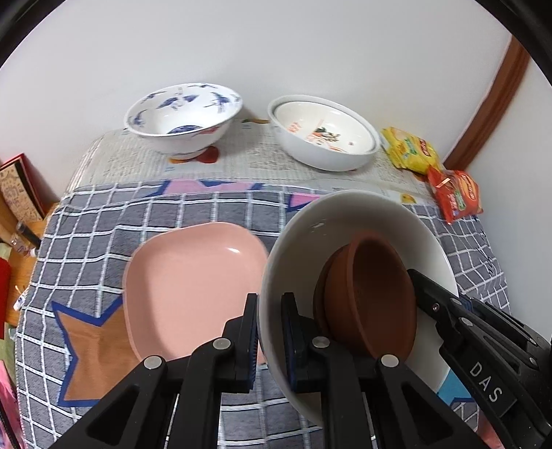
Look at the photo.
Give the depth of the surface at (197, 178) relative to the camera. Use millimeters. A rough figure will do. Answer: 307 millimeters
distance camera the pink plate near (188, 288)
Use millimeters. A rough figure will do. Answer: 205 millimeters
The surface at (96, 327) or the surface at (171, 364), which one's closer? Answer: the surface at (171, 364)
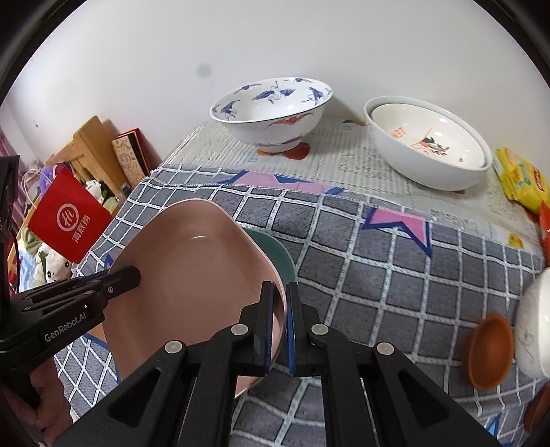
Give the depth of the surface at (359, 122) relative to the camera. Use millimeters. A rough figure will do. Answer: 326 millimeters
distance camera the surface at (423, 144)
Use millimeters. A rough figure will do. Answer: 256 millimeters
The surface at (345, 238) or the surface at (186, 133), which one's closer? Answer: the surface at (345, 238)
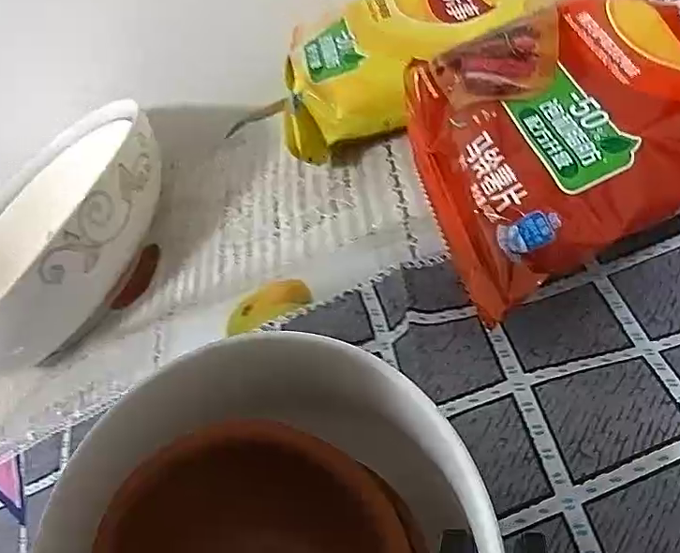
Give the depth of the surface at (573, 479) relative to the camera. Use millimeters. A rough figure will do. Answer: 139 millimeters
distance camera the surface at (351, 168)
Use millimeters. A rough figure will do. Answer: 297 millimeters
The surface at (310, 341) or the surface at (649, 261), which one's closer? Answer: the surface at (310, 341)
